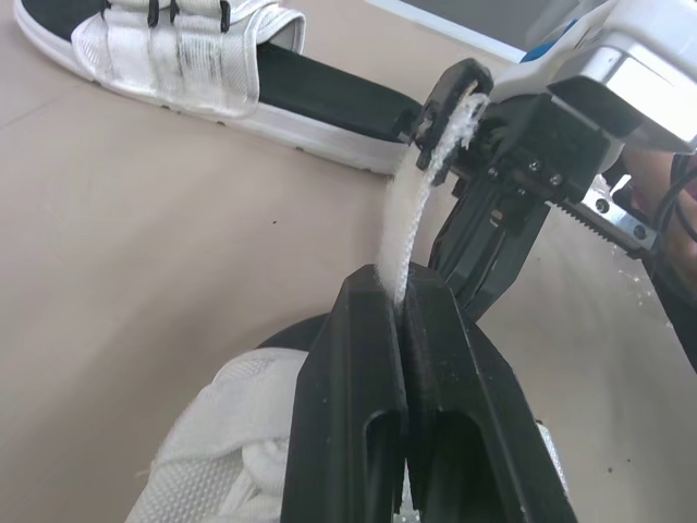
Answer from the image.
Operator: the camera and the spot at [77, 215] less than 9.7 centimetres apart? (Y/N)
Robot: N.
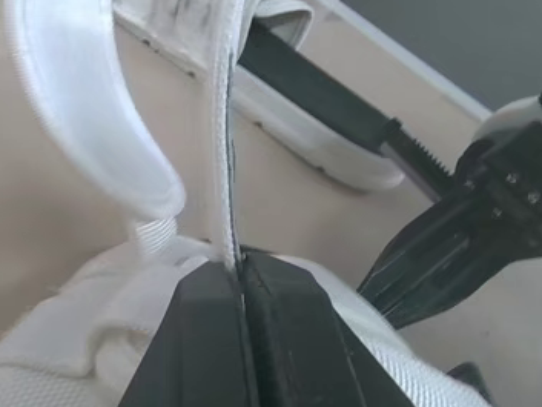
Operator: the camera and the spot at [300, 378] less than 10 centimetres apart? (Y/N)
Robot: Y.
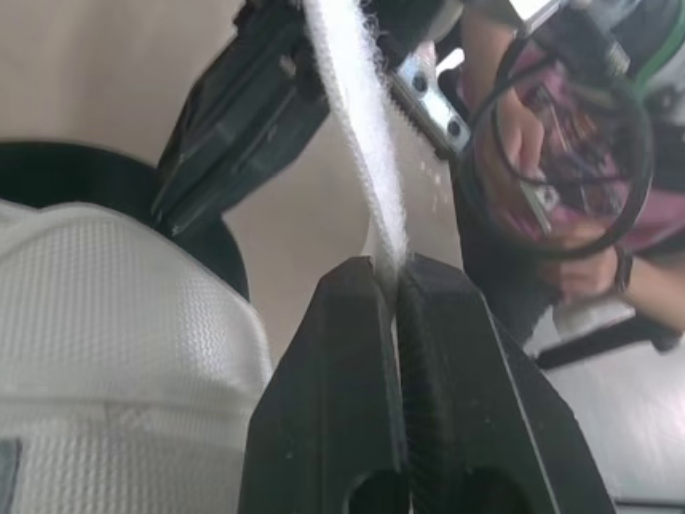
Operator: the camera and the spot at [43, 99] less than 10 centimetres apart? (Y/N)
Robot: N.
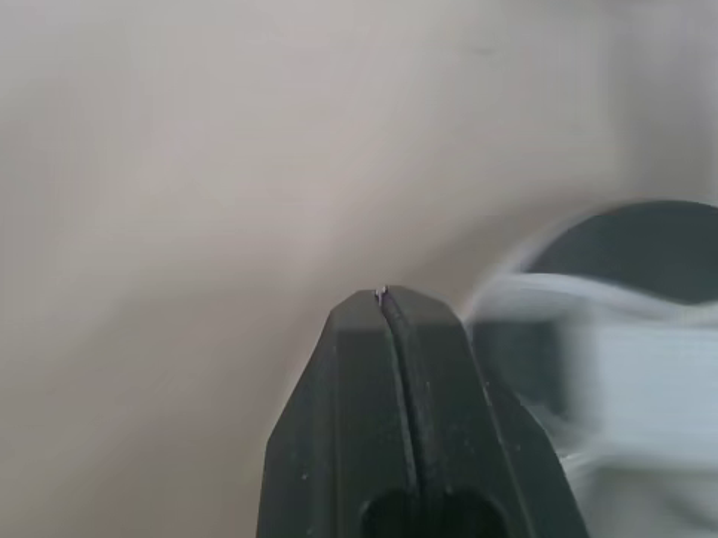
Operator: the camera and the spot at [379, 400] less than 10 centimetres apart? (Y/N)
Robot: Y.
